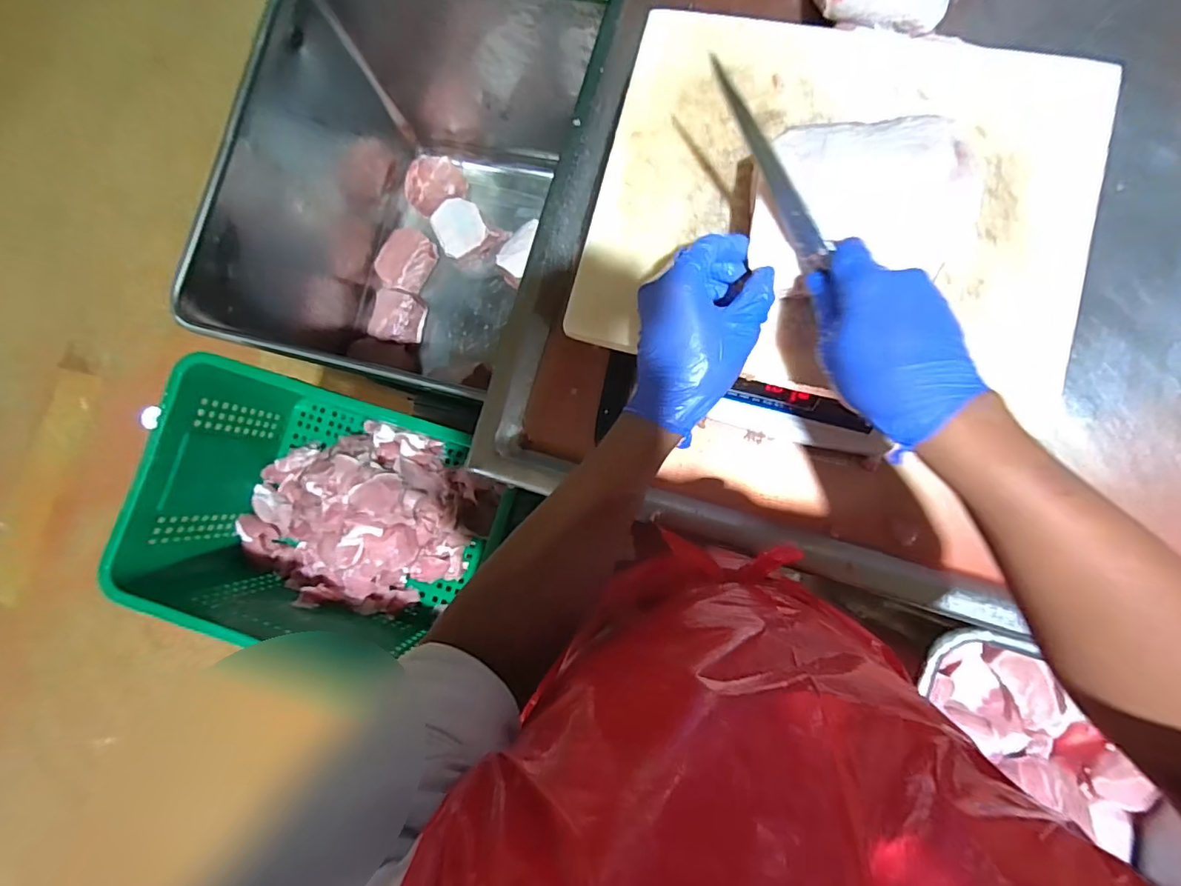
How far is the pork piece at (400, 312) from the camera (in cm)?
130.1
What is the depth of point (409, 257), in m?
1.27
